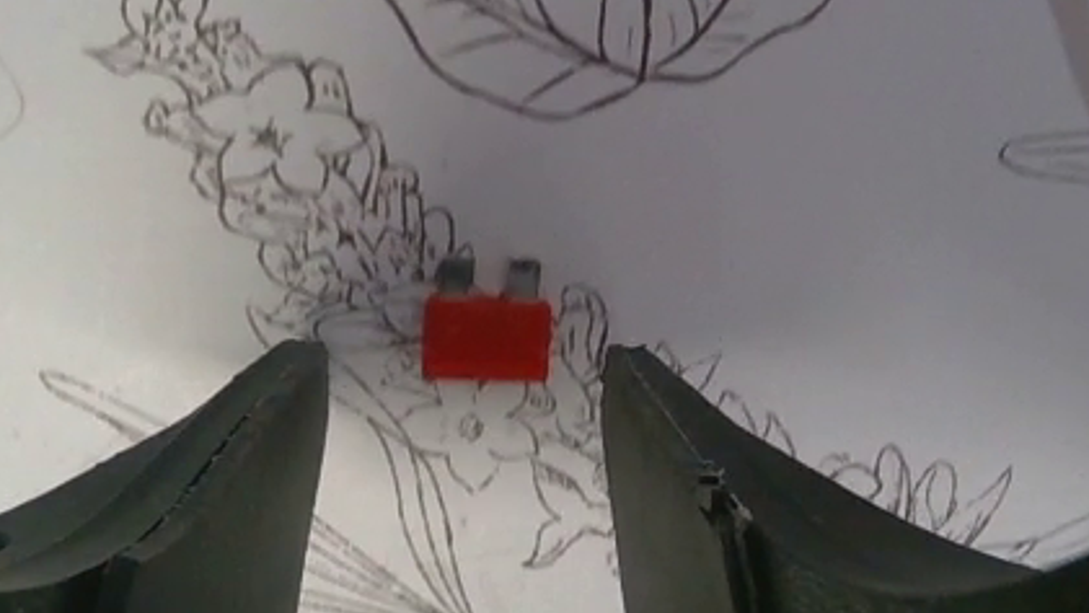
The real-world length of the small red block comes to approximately 1.9 cm.
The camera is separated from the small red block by 15.1 cm.
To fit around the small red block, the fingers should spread 1.3 cm.
